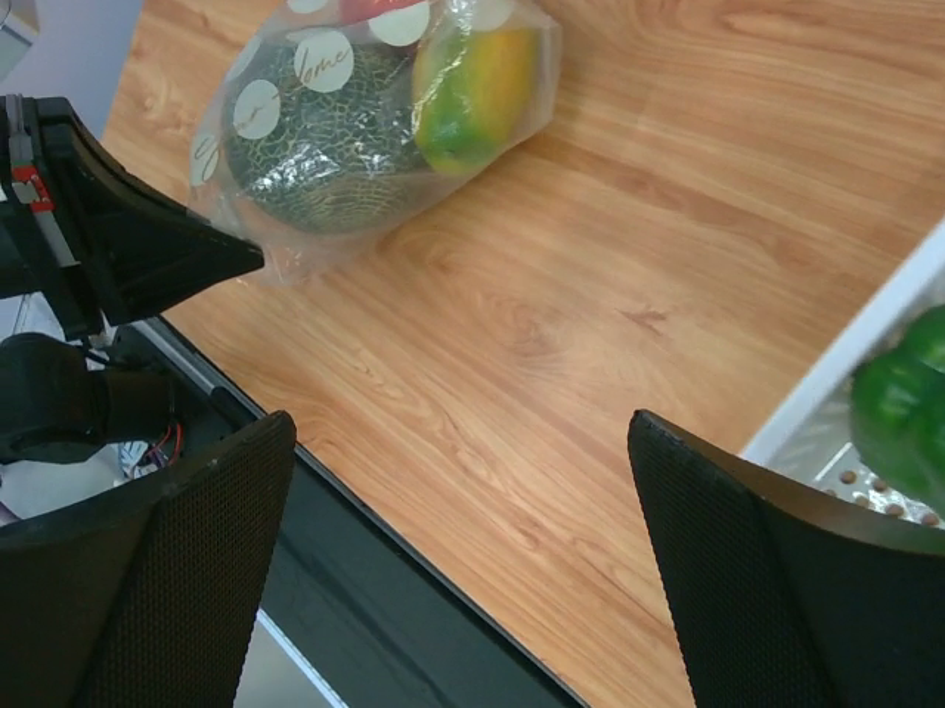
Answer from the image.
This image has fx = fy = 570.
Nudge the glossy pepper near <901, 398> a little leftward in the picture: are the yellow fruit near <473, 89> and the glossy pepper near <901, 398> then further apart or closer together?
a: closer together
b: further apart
a
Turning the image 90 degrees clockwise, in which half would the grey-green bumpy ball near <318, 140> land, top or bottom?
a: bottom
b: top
b
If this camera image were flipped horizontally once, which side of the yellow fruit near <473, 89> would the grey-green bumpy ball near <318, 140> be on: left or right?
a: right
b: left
a
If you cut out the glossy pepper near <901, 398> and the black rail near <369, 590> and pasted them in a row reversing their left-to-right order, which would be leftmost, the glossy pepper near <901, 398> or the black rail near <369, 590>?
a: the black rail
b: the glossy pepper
b
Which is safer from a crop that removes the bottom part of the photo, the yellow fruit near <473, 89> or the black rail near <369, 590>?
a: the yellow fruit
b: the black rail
a
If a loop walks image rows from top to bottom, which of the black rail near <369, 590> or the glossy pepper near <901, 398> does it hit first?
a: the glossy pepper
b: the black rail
a
